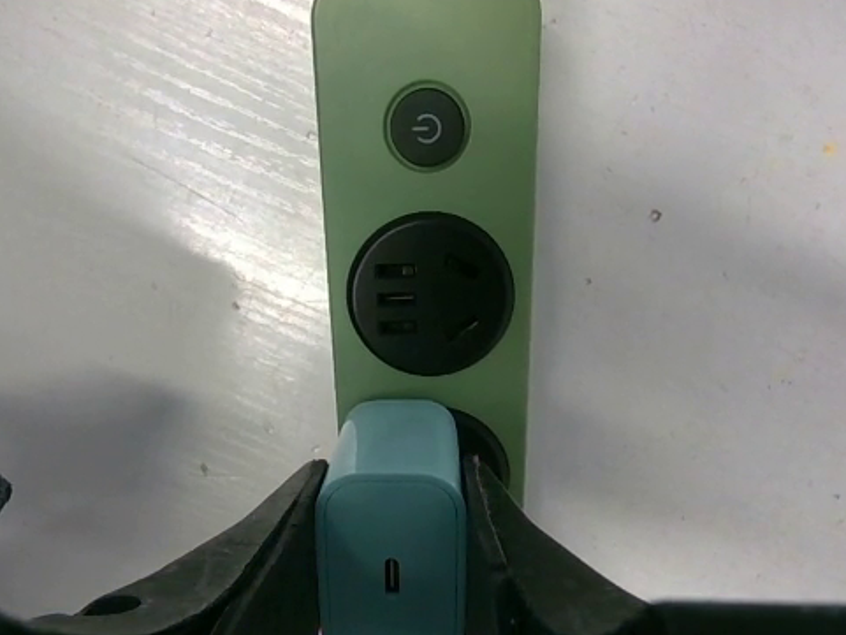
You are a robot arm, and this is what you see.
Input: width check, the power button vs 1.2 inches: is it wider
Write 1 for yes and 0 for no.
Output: 0
